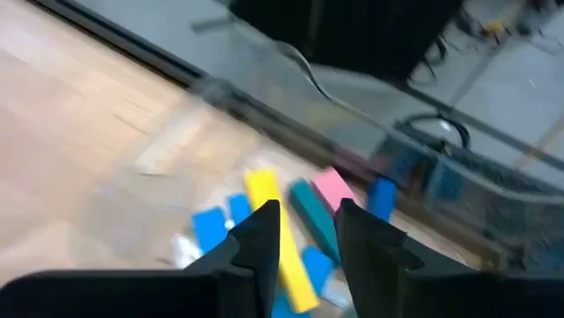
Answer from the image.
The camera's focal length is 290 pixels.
Query: What's the distance between the gripper's fingertips and the long blue block at pixel (208, 221) (centimeters)? A rough figure will do. Don't use digits.
Result: thirteen centimetres
